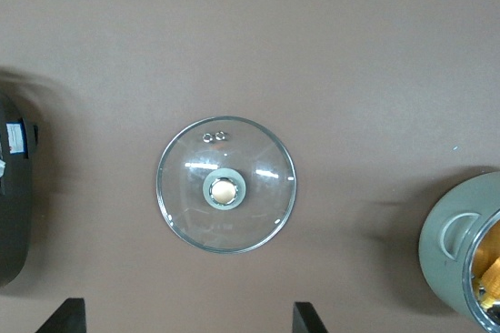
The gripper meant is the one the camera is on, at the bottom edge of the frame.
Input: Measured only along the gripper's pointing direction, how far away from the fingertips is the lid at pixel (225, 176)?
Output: around 410 millimetres
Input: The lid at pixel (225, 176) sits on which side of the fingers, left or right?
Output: right
